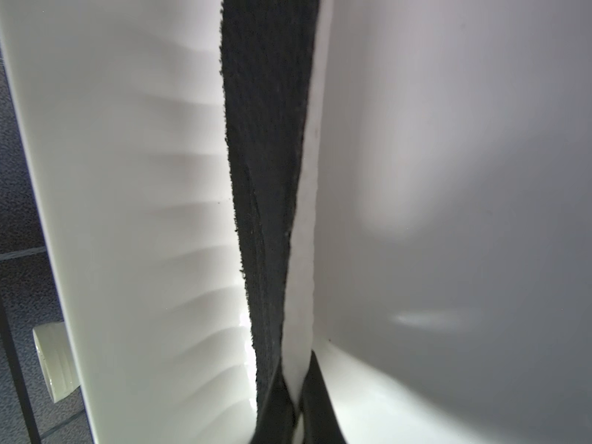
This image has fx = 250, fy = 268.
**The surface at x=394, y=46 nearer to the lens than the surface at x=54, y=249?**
yes

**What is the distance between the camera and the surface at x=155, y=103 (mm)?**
102

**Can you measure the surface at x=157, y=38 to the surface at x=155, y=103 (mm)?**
23

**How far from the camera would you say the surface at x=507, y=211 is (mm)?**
60

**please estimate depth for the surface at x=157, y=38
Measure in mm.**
98

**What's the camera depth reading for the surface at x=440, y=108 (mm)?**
62

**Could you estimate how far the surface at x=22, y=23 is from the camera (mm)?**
77

